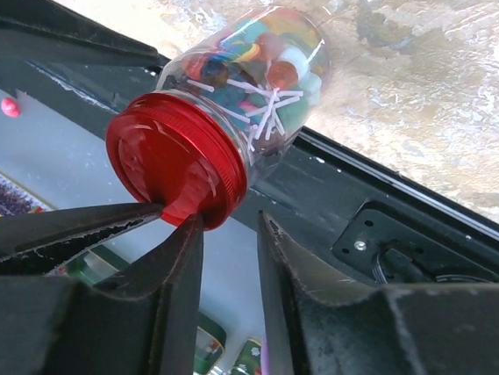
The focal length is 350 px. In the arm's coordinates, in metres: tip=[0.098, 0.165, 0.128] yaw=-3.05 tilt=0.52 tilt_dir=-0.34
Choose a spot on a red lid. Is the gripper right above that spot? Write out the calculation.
Red lid: pixel (173, 157)
Where the gripper would land: (230, 211)
Offset right in the picture: about -0.021 m
Offset up in the picture: about 0.027 m
Picture right, in the arm's axes = (cos(yaw), sin(yaw)) = (cos(-3.05), sin(-3.05)) = (-0.996, -0.091)
Picture up, in the arm's axes = (-sin(yaw), cos(yaw)) = (0.091, -0.996)
Move = offset right * picture right + offset up * picture up = -0.021 * (-0.996, -0.091) + 0.027 * (0.091, -0.996) = (0.023, -0.025) m
Target = tip + move = (0.098, 0.165) + (0.023, -0.025) = (0.121, 0.140) m
Length of the move = sqrt(0.023^2 + (-0.025)^2) = 0.034 m
Lined up (within 0.02 m)? 0.034 >= 0.02, so no
